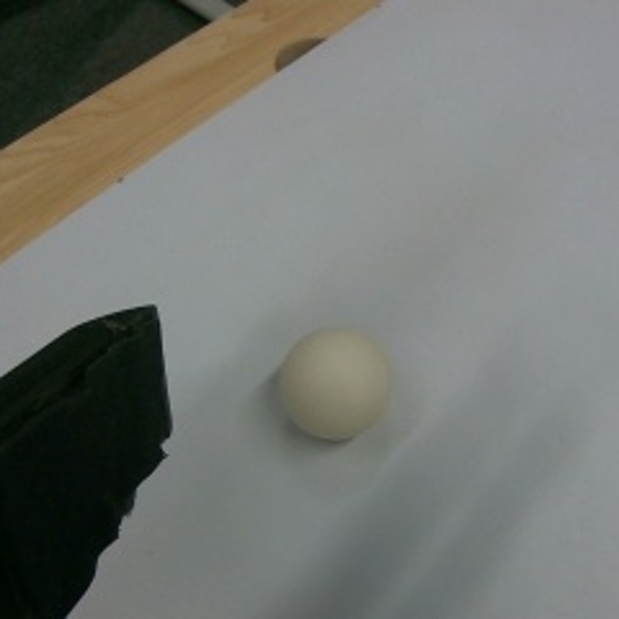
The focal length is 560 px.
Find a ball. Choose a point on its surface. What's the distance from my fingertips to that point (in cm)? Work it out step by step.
Where the fingertips would meet: at (434, 347), depth ≈ 11.4 cm
Ball: at (334, 385), depth ≈ 18.9 cm
Ahead = object depth - fingertip depth = 18.9 - 11.4 = 7.5 cm
Right of the fingertips ≈ -2.7 cm
Down from the fingertips ≈ 1.8 cm
Distance = √(ahead² + right² + down²) = √(7.5² + (-2.7)² + 1.8²) = 8.2 cm
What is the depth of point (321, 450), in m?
0.21
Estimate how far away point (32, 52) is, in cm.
140.0
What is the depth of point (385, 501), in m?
0.20
